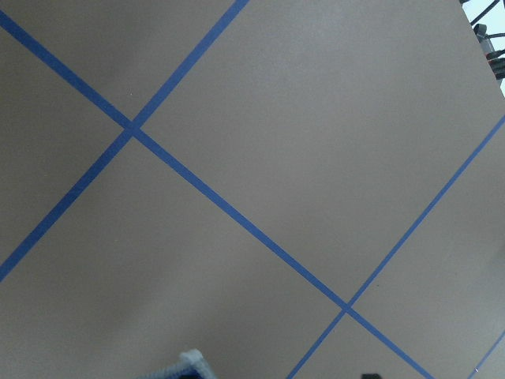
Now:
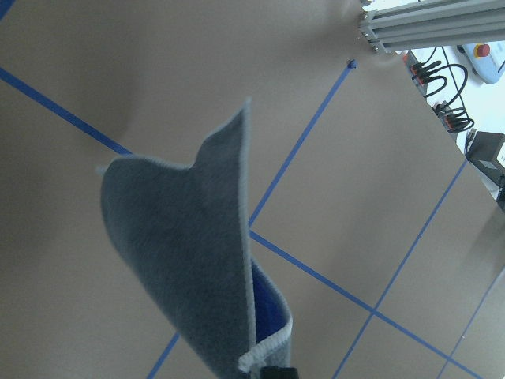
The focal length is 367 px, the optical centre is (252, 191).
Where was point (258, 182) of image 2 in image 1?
[159, 51]
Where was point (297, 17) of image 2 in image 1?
out of view
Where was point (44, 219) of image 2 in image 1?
out of view
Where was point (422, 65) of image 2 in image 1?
out of view
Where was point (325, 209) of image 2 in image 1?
[278, 129]
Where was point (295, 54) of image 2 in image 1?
out of view
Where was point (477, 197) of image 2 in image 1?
out of view
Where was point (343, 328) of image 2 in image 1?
[297, 323]
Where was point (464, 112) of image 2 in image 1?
out of view
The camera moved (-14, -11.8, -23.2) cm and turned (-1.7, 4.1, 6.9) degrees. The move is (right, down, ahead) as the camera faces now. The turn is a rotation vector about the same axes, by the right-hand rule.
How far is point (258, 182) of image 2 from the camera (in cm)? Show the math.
Match in image 1: (159, 51)
Lens distortion: small
Without the rotation = (159, 51) rotated by (1.7, -4.1, -6.9) degrees = (112, 49)
Shift in x = 112 - 258 = -146 px
Pixels from centre = 112 - 252 = -140 px
Depth = (focal length * move right - pixels from centre * move ahead) / shift = (367 * (-14) - (-140) * (-23.2)) / (-146) = (-5138 - 3248) / (-146) = -8386 / (-146) = 57.4 cm
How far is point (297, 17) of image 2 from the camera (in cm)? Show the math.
Match in image 1: out of view, so can't triangulate
Depth by eye: about 53.8 cm
